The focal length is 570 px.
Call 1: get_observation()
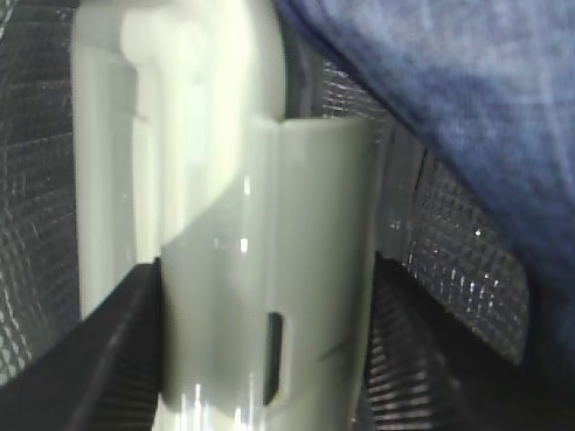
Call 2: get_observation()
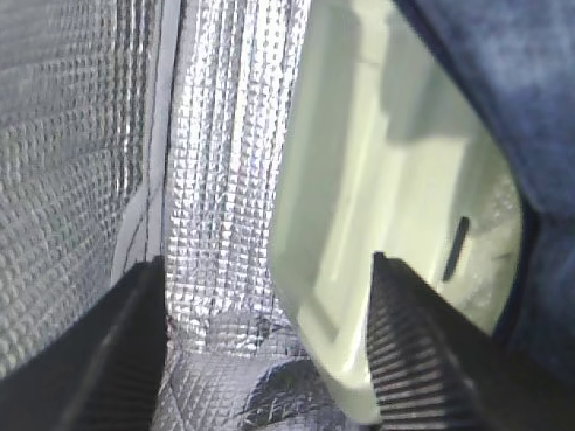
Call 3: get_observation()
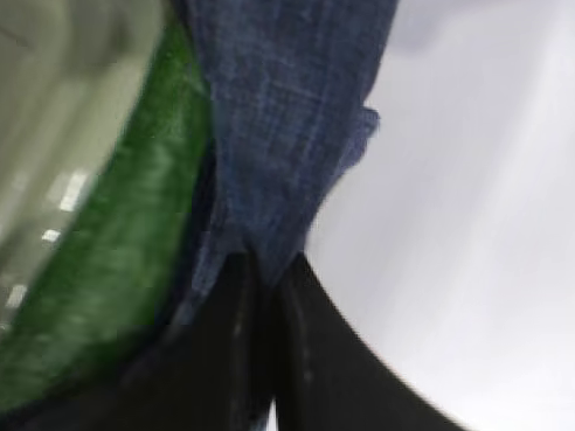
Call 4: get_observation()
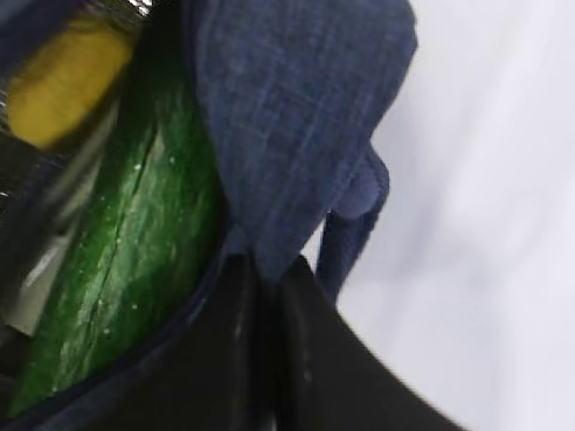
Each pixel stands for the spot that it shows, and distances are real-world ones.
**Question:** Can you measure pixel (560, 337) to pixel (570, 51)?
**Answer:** ~7.3 inches

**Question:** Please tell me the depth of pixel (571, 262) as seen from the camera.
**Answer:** ~14.9 inches

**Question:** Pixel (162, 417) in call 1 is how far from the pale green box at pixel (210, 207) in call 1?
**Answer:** ~1.8 inches

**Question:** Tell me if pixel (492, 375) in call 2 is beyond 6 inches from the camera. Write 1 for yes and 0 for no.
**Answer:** 0

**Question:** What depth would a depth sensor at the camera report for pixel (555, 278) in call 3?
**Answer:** ~7.8 inches

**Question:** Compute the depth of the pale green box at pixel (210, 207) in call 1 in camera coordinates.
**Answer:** ~3.8 inches

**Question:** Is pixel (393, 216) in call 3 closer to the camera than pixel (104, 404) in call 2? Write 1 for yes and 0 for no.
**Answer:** 0

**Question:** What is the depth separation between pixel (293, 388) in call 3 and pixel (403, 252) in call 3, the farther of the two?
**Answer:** ~5.0 inches

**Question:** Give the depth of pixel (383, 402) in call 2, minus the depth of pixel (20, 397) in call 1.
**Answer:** 1.6 inches

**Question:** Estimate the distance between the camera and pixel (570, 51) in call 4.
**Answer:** ~15.0 inches

